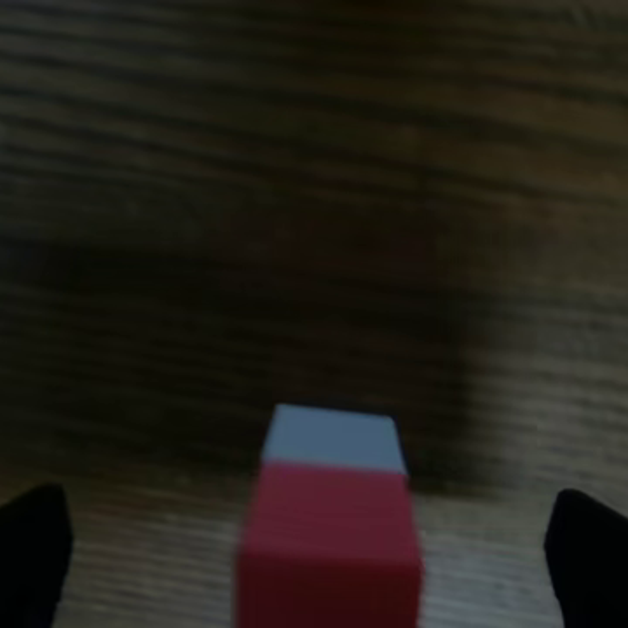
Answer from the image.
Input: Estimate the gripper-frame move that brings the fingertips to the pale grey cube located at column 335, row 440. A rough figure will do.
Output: Right 1cm / up 0cm / forward 2cm
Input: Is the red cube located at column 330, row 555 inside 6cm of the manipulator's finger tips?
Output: Yep
